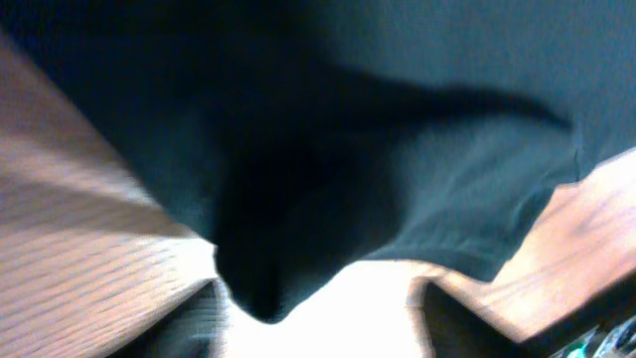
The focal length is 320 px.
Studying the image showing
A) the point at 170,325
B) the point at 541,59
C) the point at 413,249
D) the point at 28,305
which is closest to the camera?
the point at 170,325

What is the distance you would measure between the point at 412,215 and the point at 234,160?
0.246 feet

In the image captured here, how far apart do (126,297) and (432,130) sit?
12.1 centimetres

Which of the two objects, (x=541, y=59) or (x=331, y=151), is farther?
(x=541, y=59)

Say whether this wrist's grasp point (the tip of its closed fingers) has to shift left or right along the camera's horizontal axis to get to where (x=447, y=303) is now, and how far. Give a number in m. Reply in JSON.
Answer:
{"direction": "right", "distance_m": 0.032}

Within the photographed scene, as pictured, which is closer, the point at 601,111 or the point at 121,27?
the point at 121,27

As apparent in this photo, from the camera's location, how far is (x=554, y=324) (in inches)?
12.83

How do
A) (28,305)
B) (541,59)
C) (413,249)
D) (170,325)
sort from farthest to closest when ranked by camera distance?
(413,249) → (541,59) → (28,305) → (170,325)

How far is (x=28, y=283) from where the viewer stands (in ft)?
0.30

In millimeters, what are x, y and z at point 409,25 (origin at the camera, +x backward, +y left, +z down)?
(-97, -27, -46)

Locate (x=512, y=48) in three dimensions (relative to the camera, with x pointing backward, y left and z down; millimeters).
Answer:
(-119, -71, -49)

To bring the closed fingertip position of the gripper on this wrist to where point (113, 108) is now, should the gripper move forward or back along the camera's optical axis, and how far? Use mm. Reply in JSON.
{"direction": "back", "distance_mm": 19}

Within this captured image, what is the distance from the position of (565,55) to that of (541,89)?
0.051ft

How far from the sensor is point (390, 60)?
100 millimetres

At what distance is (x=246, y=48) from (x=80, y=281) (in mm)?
86

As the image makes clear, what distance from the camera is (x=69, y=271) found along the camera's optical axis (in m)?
0.09

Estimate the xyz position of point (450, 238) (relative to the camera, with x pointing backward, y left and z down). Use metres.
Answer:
(-0.161, -0.065, 0.029)

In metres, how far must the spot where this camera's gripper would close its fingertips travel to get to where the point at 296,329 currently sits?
0.07

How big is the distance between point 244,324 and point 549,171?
16.6 centimetres

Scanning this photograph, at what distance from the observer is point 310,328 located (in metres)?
0.16

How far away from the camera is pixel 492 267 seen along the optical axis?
19.4 cm

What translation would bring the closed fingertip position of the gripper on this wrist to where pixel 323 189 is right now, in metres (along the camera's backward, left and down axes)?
(-0.014, -0.002, -0.030)

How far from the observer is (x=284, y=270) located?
4.20 inches

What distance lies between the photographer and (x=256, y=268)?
0.11 metres

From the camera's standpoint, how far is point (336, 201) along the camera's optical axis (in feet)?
0.36

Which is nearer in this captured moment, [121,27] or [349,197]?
[121,27]
